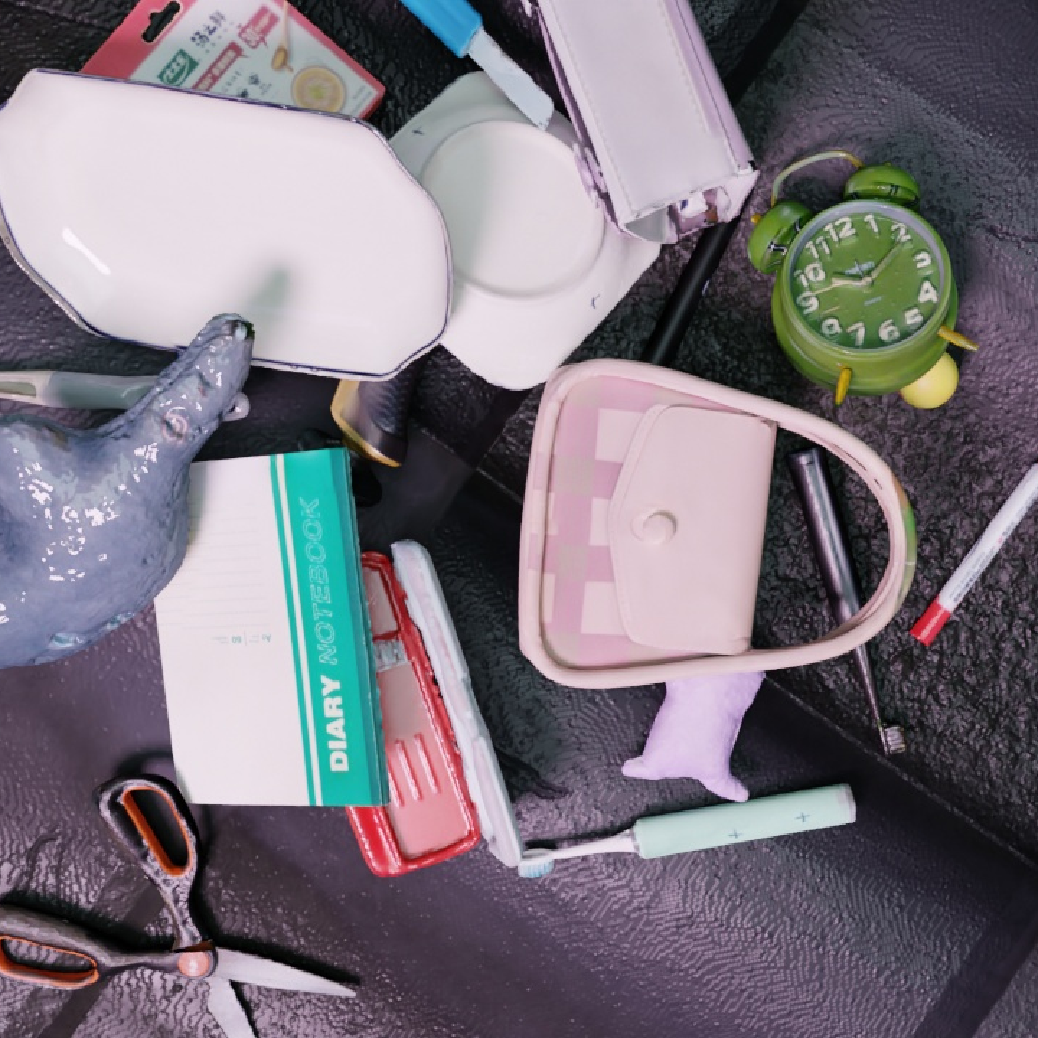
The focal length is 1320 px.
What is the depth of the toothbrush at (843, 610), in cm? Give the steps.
Edge pixels: (802, 450), (889, 754)
Actual size across the view ≈ 20.6 cm
Apparent size = √((889 − 802)² + (754 − 450)²) = 316 px
Depth = focal length × actual size / apparent size = 1320 × 20.6 / 316 = 86.1 cm
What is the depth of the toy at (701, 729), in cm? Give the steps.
Edge pixels: (622, 773), (762, 673)
Actual size across the view ≈ 11.0 cm
Apparent size = √((762 − 622)² + (773 − 673)²) = 172 px
Depth = focal length × actual size / apparent size = 1320 × 11.0 / 172 = 84.4 cm
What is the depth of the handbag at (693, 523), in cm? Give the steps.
Edge pixels: (519, 535), (916, 532)
Actual size across the view ≈ 23.7 cm
Apparent size = √((916 − 519)² + (535 − 532)²) = 397 px
Depth = focal length × actual size / apparent size = 1320 × 23.7 / 397 = 78.8 cm
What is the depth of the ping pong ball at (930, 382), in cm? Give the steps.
Edge pixels: (905, 401), (954, 358)
Actual size across the view ≈ 4.2 cm
Apparent size = √((954 − 905)² + (401 − 358)²) = 65 px
Depth = focal length × actual size / apparent size = 1320 × 4.2 / 65 = 85.3 cm
